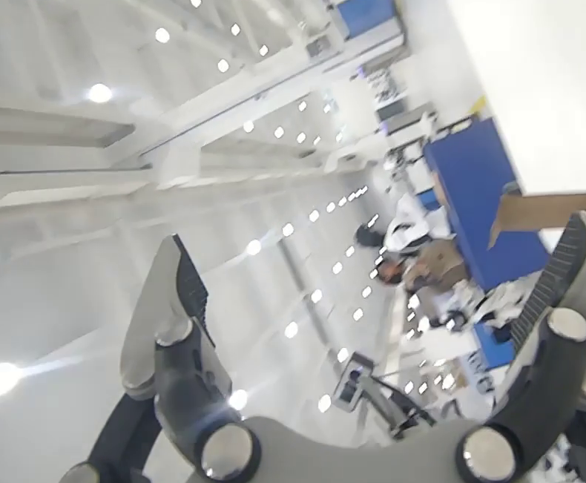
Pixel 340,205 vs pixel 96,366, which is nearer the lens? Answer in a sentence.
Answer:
Of pixel 340,205 and pixel 96,366, the shallower in depth is pixel 96,366.
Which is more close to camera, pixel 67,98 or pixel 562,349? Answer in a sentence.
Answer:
Between pixel 67,98 and pixel 562,349, the lens is nearest to pixel 562,349.
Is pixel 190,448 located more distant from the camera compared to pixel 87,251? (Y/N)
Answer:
N.
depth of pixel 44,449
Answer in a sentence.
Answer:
Pixel 44,449 lies at roughly 3.53 metres from the camera.
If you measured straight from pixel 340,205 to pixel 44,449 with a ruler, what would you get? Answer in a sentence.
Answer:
Between pixel 340,205 and pixel 44,449, the distance is 5.52 metres.
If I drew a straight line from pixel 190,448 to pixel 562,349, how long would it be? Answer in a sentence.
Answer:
The straight-line distance between pixel 190,448 and pixel 562,349 is 0.07 metres.
